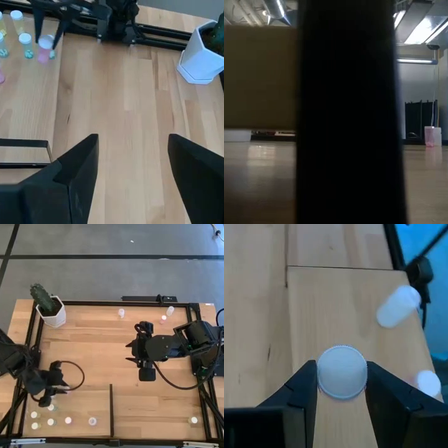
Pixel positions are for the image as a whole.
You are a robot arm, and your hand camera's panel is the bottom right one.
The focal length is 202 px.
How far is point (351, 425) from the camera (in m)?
0.24
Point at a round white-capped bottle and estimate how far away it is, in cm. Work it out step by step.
Pixel: (341, 371)
Opposite edges: (342, 345), (342, 399)
Size in pixels = 399 - 345 = 54 px
Physical size ≈ 2.7 cm
Distance = focal length × physical size / size in pixels = 202 × 2.7 / 54 = 10.1 cm
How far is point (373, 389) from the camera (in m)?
0.09
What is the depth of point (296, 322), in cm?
26.8
